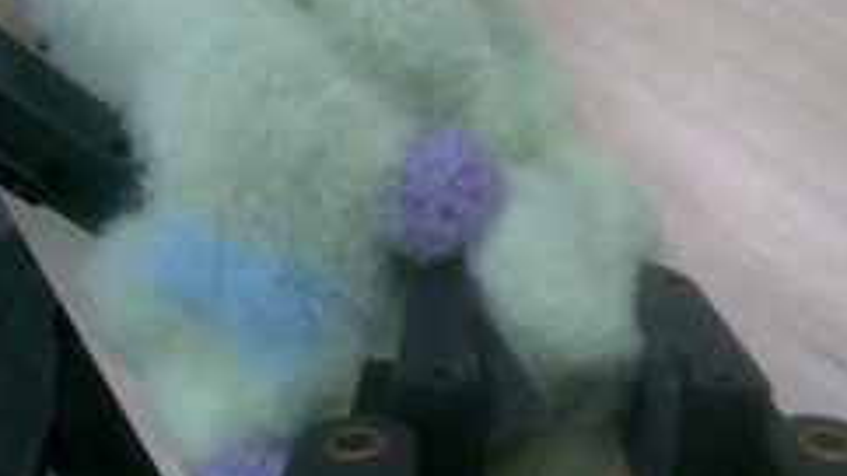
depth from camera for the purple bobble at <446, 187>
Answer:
That's 8.7 cm.
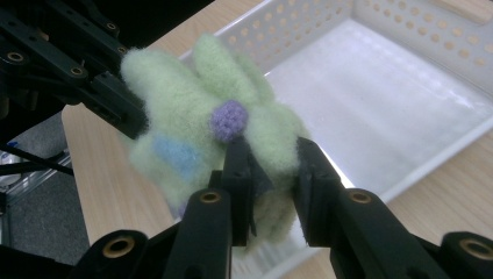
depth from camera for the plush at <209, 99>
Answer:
That's 9.1 cm.
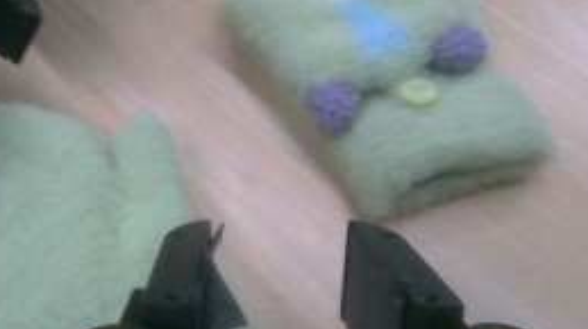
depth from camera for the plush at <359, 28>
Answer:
That's 15.1 cm.
